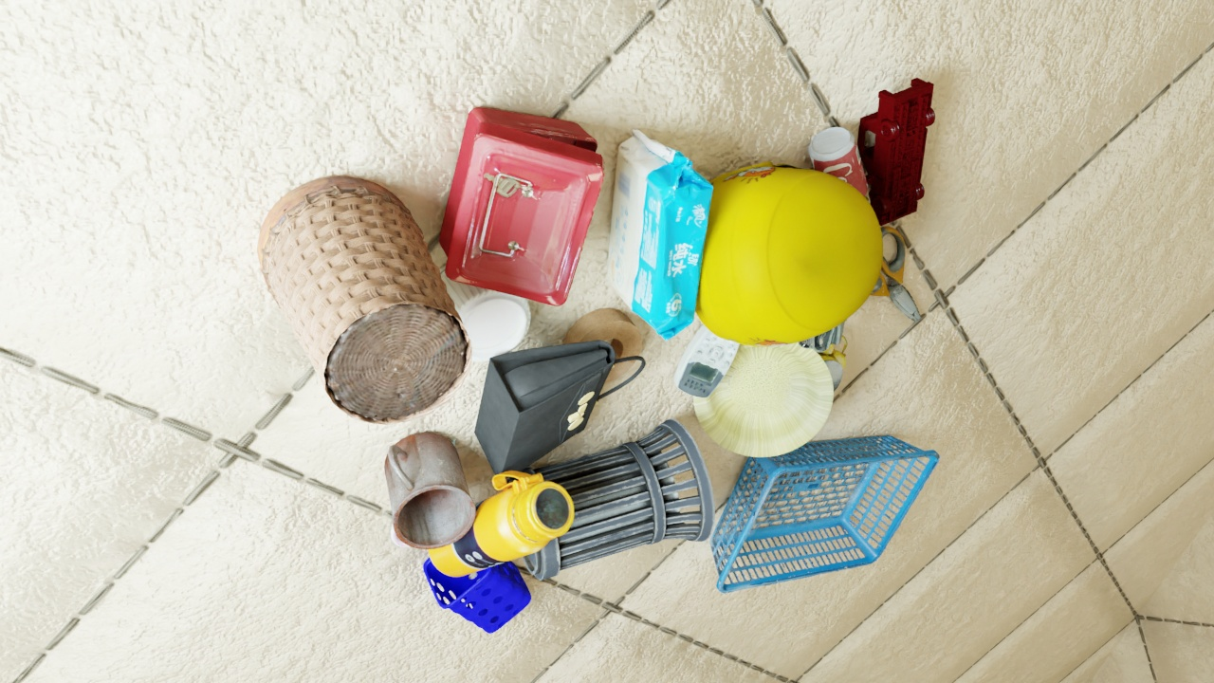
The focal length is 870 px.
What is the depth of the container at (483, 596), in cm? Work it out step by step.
Endpoints: (432, 594), (531, 597)
Actual span ≈ 13.0 cm
Span in the image = √((531 - 432)² + (597 - 594)²) = 99 px
Distance from the camera = focal length · actual span / span in the image = 870 · 13.0 / 99 = 114.2 cm
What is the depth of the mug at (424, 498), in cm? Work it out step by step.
Endpoints: (428, 431), (428, 549)
Actual span ≈ 13.3 cm
Span in the image = 549 - 431 = 118 px
Distance from the camera = focal length · actual span / span in the image = 870 · 13.3 / 118 = 98.1 cm
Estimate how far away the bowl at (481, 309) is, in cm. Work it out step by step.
Endpoints: (443, 267), (476, 361)
Actual span ≈ 10.4 cm
Span in the image = √((476 - 443)² + (361 - 267)²) = 100 px
Distance from the camera = focal length · actual span / span in the image = 870 · 10.4 / 100 = 90.5 cm
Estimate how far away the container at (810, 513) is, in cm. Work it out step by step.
Endpoints: (714, 526), (923, 486)
Actual span ≈ 34.5 cm
Span in the image = √((923 - 714)² + (526 - 486)²) = 213 px
Distance from the camera = focal length · actual span / span in the image = 870 · 34.5 / 213 = 140.9 cm
